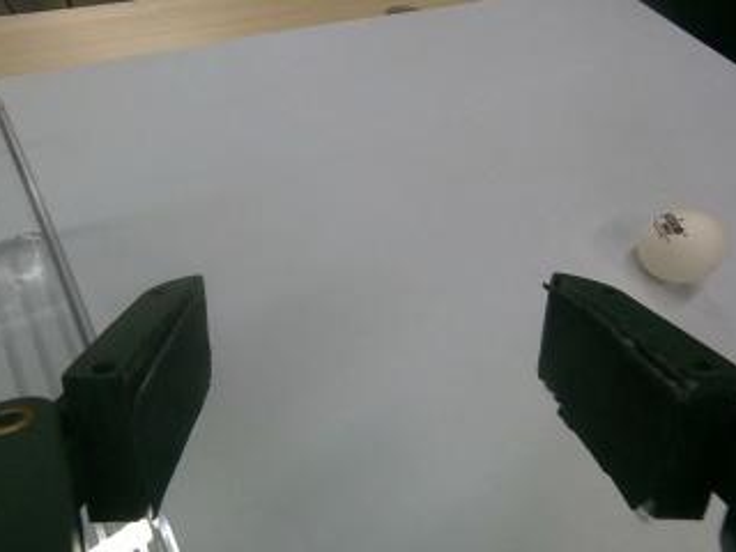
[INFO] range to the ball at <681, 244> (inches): 10.6
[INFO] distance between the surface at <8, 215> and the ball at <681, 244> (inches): 13.1
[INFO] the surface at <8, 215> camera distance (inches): 8.5
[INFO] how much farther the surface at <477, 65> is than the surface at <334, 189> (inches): 4.4
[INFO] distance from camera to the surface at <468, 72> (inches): 14.9
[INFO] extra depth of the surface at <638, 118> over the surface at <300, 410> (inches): 7.7
